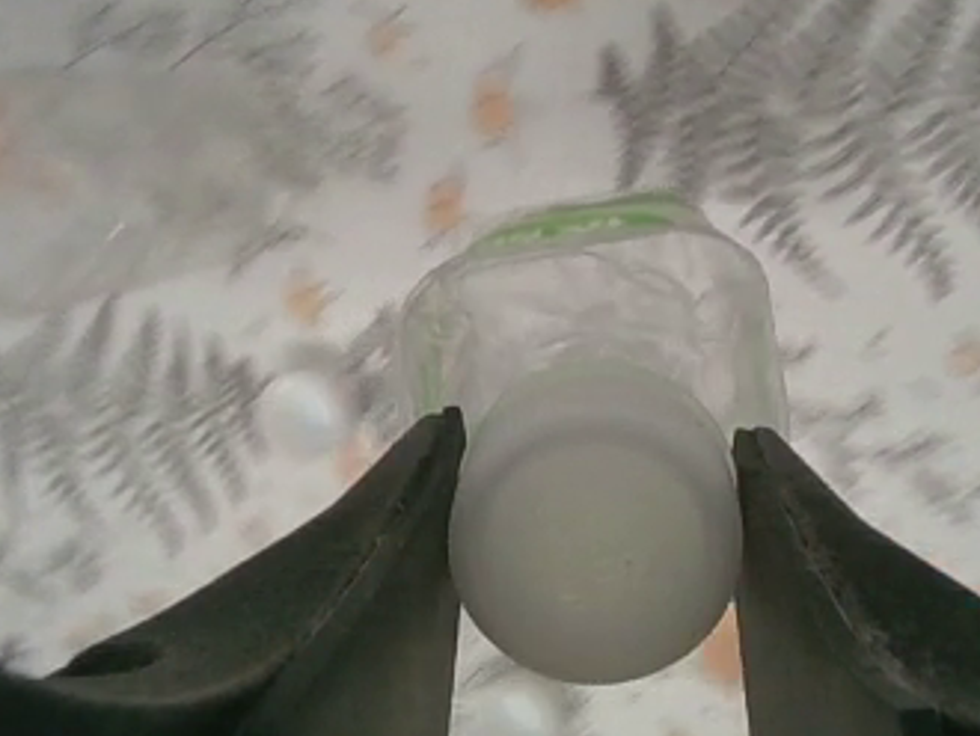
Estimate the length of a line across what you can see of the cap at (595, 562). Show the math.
Actual size ≈ 3.5 cm
Edges: (595, 363), (595, 684)
Size in pixels = 684 - 363 = 321 px
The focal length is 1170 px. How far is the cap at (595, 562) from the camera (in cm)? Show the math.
Depth = focal length × actual size / size in pixels = 1170 × 3.5 / 321 = 12.8 cm
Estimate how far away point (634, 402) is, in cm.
13.0
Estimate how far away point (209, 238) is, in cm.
39.5
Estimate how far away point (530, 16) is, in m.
0.344
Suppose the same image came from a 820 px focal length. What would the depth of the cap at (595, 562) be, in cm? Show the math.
Depth = focal length × actual size / size in pixels = 820 × 3.5 / 321 = 8.9 cm
